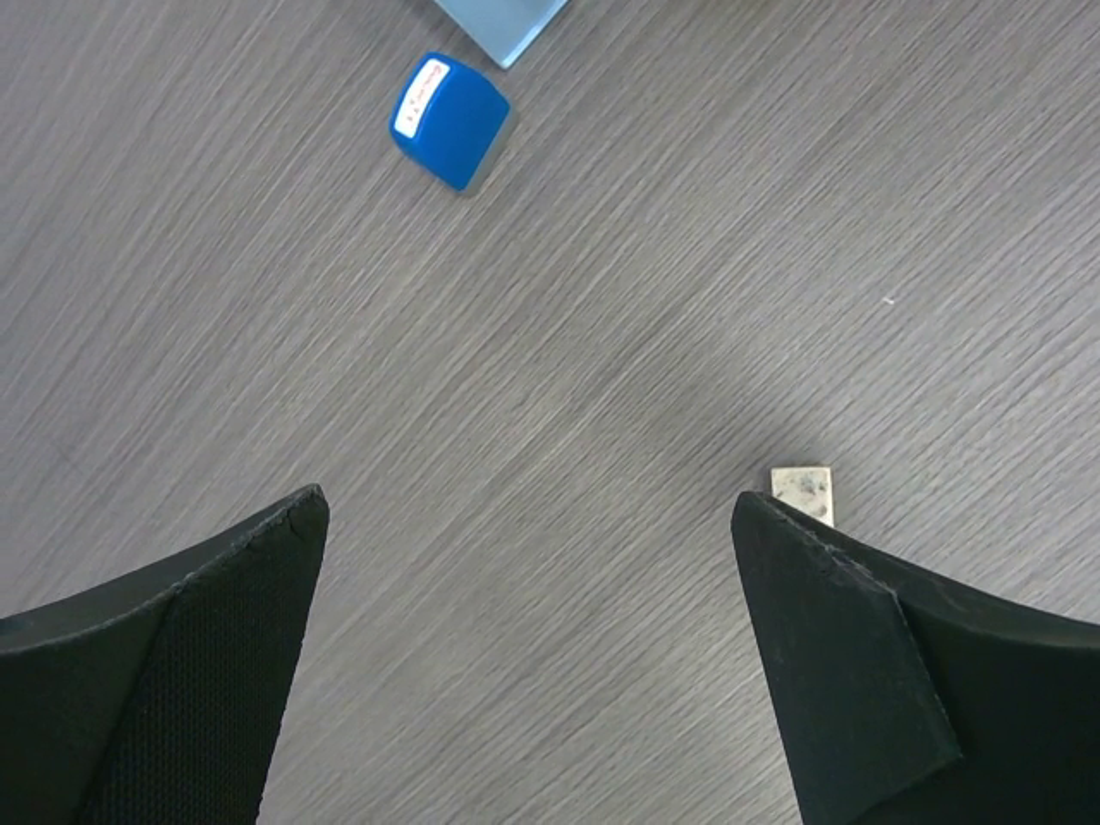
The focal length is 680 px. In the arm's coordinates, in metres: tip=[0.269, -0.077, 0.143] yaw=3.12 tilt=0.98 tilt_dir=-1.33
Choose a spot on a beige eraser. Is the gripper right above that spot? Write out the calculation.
Beige eraser: at (803, 488)
Going straight down, the gripper lands at: (656, 477)
Gap right in the picture ≈ 0.055 m
Gap up in the picture ≈ -0.004 m
Picture right, in the arm's axes = (cos(yaw), sin(yaw)) = (cos(3.12), sin(3.12)) = (-1.000, 0.022)
Picture up, in the arm's axes = (-sin(yaw), cos(yaw)) = (-0.022, -1.000)
Move = gap right × picture right + gap up × picture up = 0.055 × (-1.000, 0.022) + (-0.004) × (-0.022, -1.000) = (-0.055, 0.005) m
Target = tip + move = (0.269, -0.077) + (-0.055, 0.005) = (0.214, -0.072) m
Length of the move = √((-0.055)² + 0.005²) = 0.055 m
Lined up (within 0.02 m)? 0.055 ≥ 0.02, so no
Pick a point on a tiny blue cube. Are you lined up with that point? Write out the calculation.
Tiny blue cube: at (449, 121)
Going straight down, the gripper lands at: (656, 477)
Gap right in the picture ≈ -0.071 m
Gap up in the picture ≈ 0.138 m
Picture right, in the arm's axes = (cos(yaw), sin(yaw)) = (cos(3.12), sin(3.12)) = (-1.000, 0.022)
Picture up, in the arm's axes = (-sin(yaw), cos(yaw)) = (-0.022, -1.000)
Move = gap right × picture right + gap up × picture up = -0.071 × (-1.000, 0.022) + 0.138 × (-0.022, -1.000) = (0.068, -0.140) m
Target = tip + move = (0.269, -0.077) + (0.068, -0.140) = (0.337, -0.217) m
Length of the move = √(0.068² + (-0.140)²) = 0.156 m
Lined up (within 0.02 m)? 0.156 ≥ 0.02, so no
